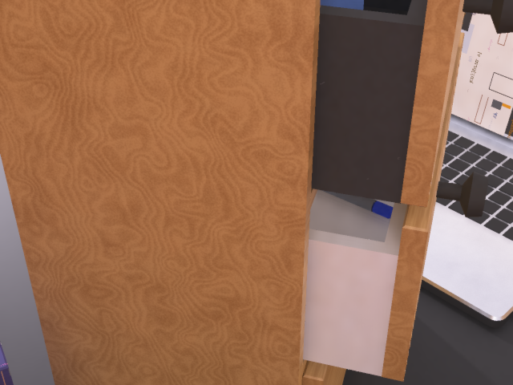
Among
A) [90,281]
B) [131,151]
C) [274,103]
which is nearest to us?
[274,103]

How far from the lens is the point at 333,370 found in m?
0.504

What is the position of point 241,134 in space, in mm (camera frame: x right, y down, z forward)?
(-6, -25, 352)

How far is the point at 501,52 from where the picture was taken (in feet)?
2.647

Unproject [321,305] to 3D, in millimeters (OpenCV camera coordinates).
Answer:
(34, 59, 423)

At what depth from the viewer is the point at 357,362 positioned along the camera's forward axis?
441mm

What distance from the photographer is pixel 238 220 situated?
382 mm

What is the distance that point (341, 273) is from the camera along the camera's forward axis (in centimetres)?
40.5

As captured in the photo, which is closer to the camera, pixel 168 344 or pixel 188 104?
pixel 188 104

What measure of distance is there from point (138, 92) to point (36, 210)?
103 millimetres

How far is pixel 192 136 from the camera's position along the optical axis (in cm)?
36.0

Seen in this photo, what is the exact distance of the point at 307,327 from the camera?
0.436 m

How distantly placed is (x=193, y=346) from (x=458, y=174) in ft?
1.406

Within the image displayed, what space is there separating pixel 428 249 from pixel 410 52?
402 mm

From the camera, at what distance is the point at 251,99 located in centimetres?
34.0

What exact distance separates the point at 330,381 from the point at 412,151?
20.0cm

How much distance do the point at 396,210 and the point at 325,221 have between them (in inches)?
5.14

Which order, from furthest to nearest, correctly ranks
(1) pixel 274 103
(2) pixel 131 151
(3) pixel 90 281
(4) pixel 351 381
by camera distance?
(4) pixel 351 381, (3) pixel 90 281, (2) pixel 131 151, (1) pixel 274 103

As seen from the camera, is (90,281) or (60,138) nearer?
(60,138)

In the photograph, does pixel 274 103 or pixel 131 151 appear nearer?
pixel 274 103

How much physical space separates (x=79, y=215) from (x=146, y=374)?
118mm

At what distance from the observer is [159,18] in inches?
12.96

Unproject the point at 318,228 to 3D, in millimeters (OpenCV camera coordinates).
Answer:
(42, 24, 538)
